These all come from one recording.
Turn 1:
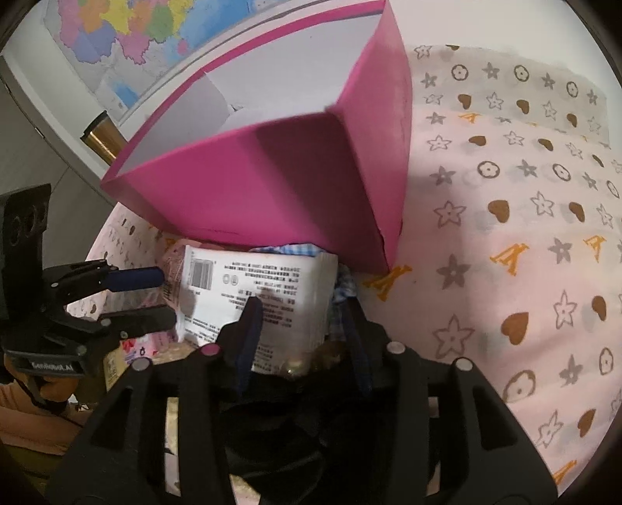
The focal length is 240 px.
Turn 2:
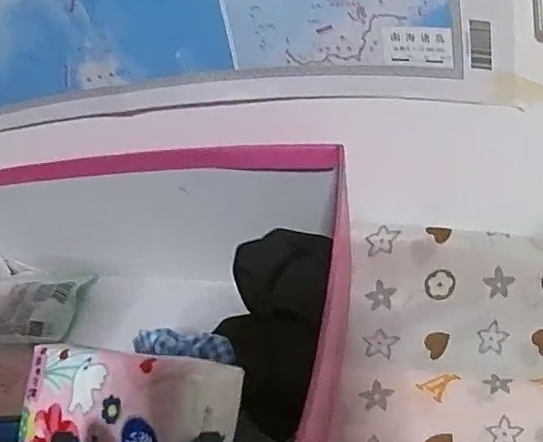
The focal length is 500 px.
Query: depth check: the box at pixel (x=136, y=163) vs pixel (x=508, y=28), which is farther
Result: box at pixel (x=136, y=163)
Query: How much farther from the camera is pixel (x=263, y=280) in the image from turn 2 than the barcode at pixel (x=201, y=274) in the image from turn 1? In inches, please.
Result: 3.5
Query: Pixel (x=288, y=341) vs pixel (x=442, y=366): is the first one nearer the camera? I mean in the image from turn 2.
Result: yep
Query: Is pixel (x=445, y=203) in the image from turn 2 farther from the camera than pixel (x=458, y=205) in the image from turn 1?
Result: yep
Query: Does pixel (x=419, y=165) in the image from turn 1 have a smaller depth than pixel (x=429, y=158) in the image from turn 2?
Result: yep
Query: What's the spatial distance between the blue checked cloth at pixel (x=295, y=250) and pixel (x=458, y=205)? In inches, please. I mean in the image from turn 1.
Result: 4.3
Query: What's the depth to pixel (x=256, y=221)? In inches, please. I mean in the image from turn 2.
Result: 12.2
